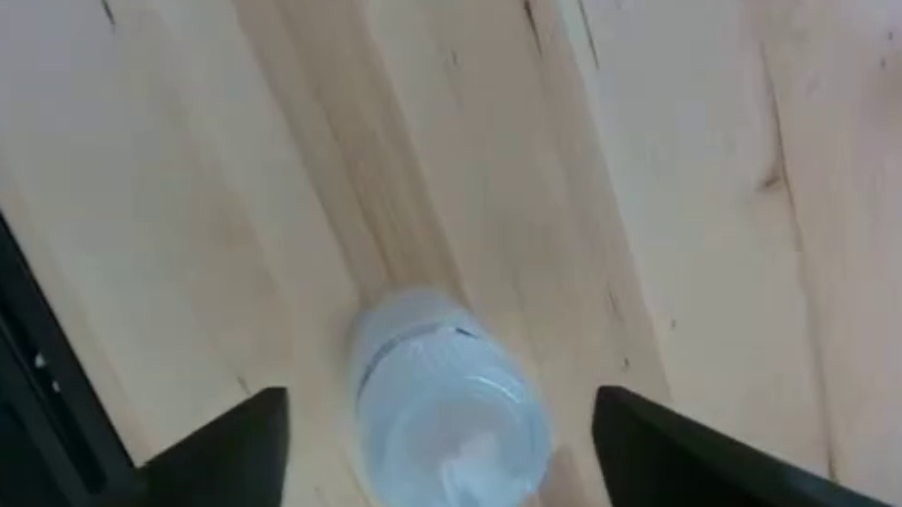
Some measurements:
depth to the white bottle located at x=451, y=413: 4.3 inches
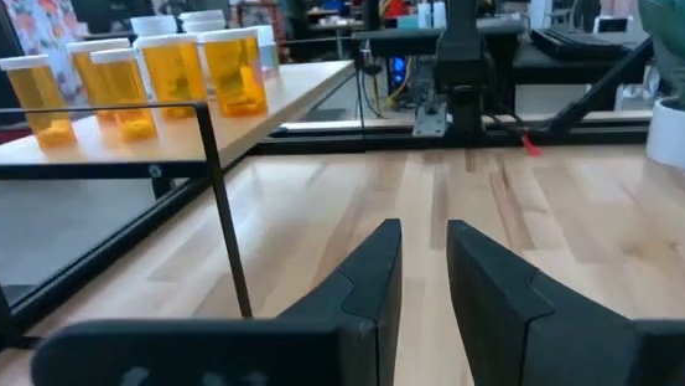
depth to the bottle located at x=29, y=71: 10.8 inches
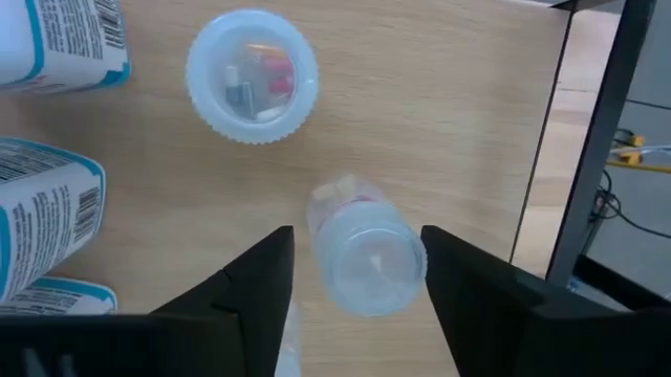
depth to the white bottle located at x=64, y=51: 3.5 inches
